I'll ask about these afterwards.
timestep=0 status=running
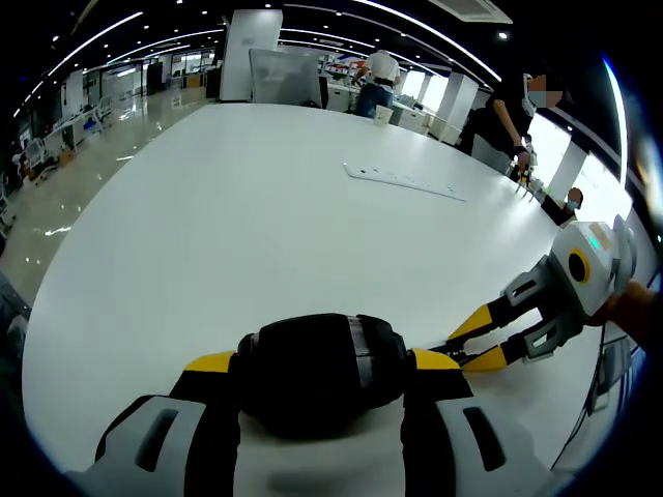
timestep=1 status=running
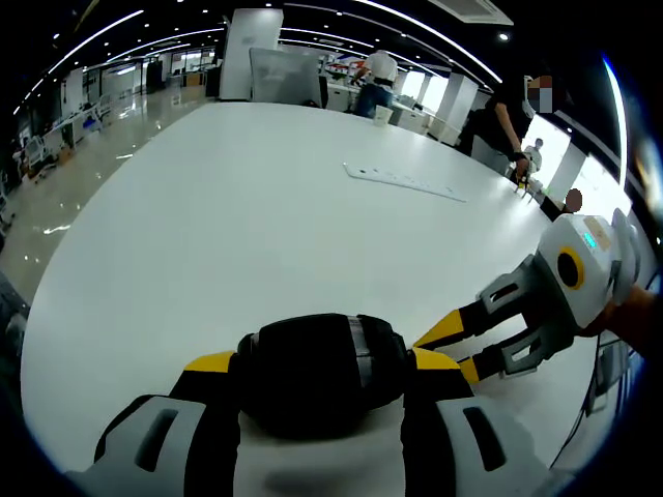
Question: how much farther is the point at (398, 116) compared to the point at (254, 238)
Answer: 242.1 centimeters.

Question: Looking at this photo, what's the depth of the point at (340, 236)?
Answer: 25.3 centimeters.

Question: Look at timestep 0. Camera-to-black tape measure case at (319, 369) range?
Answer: 7.2 centimeters.

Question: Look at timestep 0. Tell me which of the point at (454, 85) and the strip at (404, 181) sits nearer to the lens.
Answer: The strip at (404, 181).

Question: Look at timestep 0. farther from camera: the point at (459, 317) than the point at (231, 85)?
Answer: No.

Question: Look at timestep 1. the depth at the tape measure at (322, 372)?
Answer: 6.9 centimeters.

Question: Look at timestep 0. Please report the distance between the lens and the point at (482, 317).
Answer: 15.7 centimeters.

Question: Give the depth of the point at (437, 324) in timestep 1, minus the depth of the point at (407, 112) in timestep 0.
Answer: -245.4 centimeters.

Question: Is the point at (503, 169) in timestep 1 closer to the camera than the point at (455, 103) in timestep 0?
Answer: Yes.

